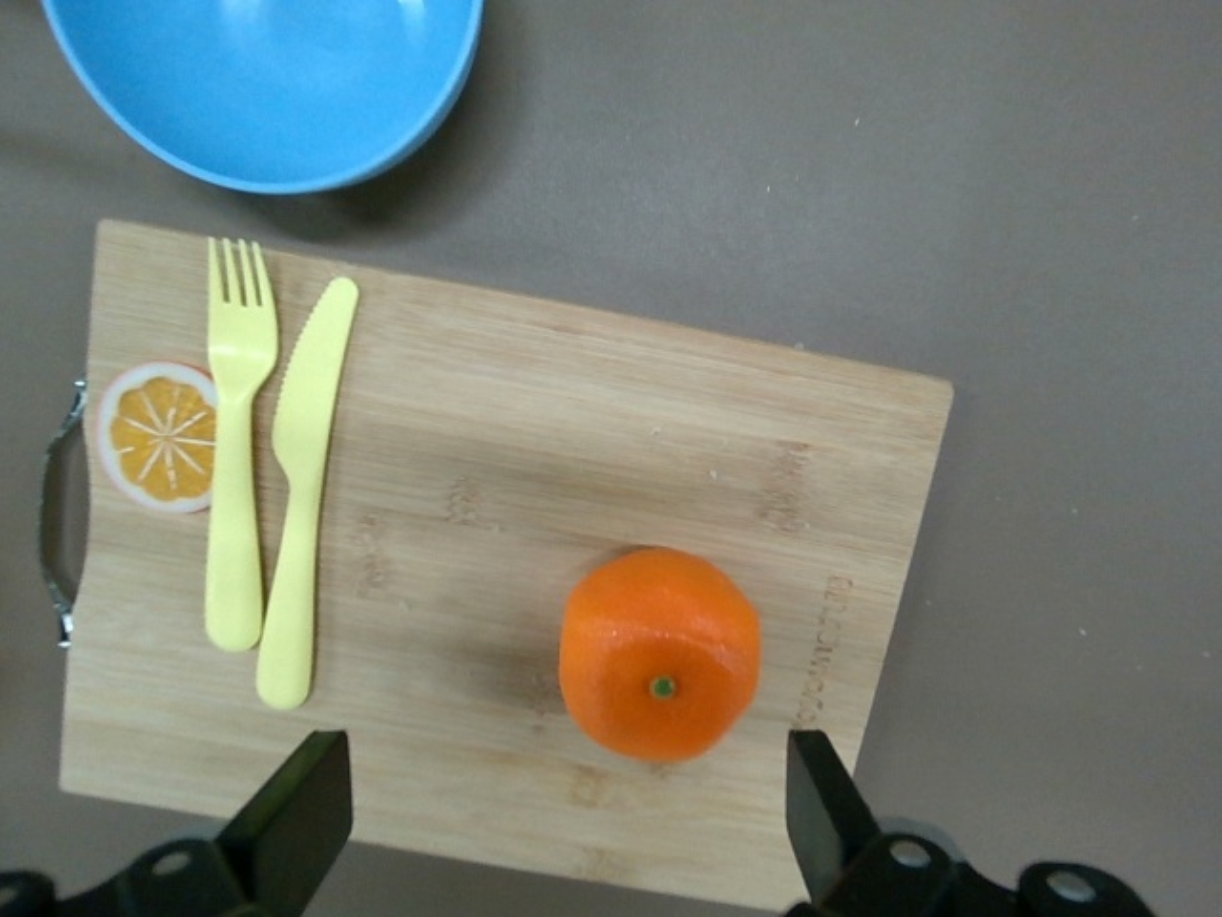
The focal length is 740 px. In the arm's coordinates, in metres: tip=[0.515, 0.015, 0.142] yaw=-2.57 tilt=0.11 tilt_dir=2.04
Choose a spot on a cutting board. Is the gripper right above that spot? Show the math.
Cutting board: at (524, 438)
Spot straight below the gripper: (591, 584)
Offset right in the image ≈ -0.027 m
Offset up in the image ≈ 0.048 m
Image right, in the arm's axes = (cos(yaw), sin(yaw)) = (cos(-2.57), sin(-2.57)) = (-0.841, -0.541)
Image up, in the arm's axes = (-sin(yaw), cos(yaw)) = (0.541, -0.841)
Move = offset right × image right + offset up × image up = -0.027 × (-0.841, -0.541) + 0.048 × (0.541, -0.841) = (0.049, -0.026) m
New position = tip + move = (0.515, 0.015) + (0.049, -0.026) = (0.564, -0.011) m
Distance to move = √(0.049² + (-0.026)²) = 0.055 m
Lined up (within 0.02 m)? 0.055 ≥ 0.02, so no
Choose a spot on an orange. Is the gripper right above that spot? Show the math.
Orange: at (659, 635)
Spot straight below the gripper: (591, 584)
Offset right in the image ≈ 0.024 m
Offset up in the image ≈ -0.009 m
Image right, in the arm's axes = (cos(yaw), sin(yaw)) = (cos(-2.57), sin(-2.57)) = (-0.841, -0.541)
Image up, in the arm's axes = (-sin(yaw), cos(yaw)) = (0.541, -0.841)
Move = offset right × image right + offset up × image up = 0.024 × (-0.841, -0.541) + (-0.009) × (0.541, -0.841) = (-0.025, -0.005) m
New position = tip + move = (0.515, 0.015) + (-0.025, -0.005) = (0.490, 0.010) m
Distance to move = √((-0.025)² + (-0.005)²) = 0.025 m
Lined up (within 0.02 m)? 0.025 ≥ 0.02, so no
